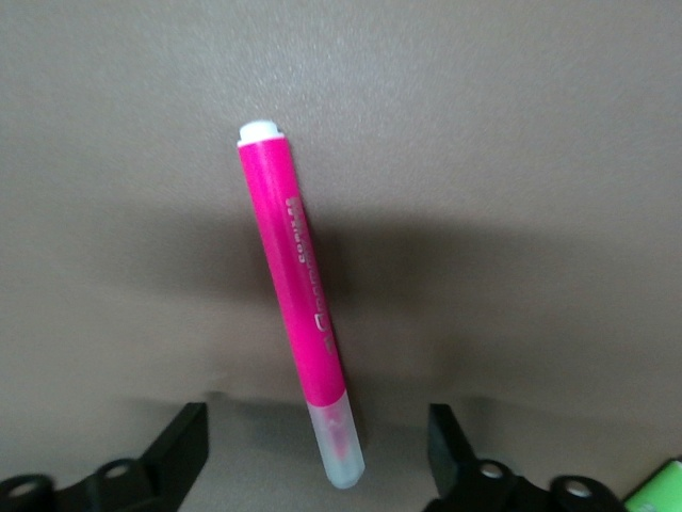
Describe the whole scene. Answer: A pink pen-like marker lies on a plain greyish surface with soft shadows across it. Two black gripper fingers reach in from the bottom edge, and part of a bright green object shows in the bottom right corner.
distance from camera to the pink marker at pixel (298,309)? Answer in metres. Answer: 0.139
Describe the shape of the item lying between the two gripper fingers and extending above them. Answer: It is long, slim and roughly cylindrical, with a rounded end.
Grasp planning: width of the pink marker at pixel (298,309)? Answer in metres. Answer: 0.015
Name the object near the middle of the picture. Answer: It is a bright pink marker with a translucent cap.
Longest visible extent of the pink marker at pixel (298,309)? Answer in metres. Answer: 0.139
